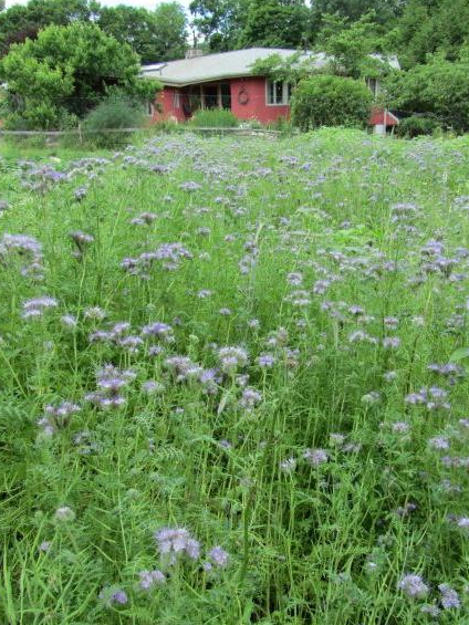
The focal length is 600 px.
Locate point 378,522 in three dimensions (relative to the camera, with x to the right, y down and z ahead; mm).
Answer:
(579, 843, 2418)

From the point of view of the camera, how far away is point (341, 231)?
5518 mm

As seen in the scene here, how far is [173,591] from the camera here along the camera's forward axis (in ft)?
5.17

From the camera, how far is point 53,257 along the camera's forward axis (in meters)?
3.37

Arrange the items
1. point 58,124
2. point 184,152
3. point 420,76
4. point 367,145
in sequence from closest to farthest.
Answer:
1. point 184,152
2. point 367,145
3. point 58,124
4. point 420,76

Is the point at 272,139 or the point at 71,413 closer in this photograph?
the point at 71,413

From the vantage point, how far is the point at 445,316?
11.2ft

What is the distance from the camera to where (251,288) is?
3446 millimetres

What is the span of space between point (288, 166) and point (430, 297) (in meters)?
4.75

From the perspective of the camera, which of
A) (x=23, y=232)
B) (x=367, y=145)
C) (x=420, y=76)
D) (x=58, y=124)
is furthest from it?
(x=420, y=76)

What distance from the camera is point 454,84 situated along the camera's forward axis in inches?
1168

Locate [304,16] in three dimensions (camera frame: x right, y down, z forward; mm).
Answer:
(6337, -26742, 54318)

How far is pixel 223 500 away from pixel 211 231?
308 centimetres

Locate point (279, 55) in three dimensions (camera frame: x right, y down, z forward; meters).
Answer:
(2.54, -14.54, 34.13)

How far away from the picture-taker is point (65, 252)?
3.58m

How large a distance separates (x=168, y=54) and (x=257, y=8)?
1638 cm

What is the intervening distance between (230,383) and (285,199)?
14.4 ft

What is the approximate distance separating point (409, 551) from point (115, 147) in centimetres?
2069

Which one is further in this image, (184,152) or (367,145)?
(367,145)

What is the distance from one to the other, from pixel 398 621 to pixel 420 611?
0.70ft

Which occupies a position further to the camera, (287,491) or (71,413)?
(287,491)

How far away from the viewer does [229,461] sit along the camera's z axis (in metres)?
2.44

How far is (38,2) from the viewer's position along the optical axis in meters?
49.4
